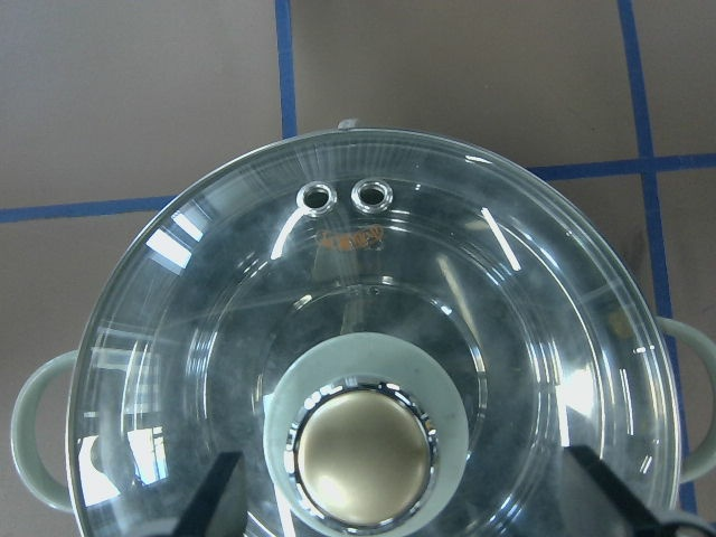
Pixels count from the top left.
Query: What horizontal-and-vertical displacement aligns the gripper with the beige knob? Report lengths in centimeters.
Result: Left: 1.1 cm; up: 1.0 cm
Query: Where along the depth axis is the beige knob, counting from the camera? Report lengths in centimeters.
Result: 14.5 cm
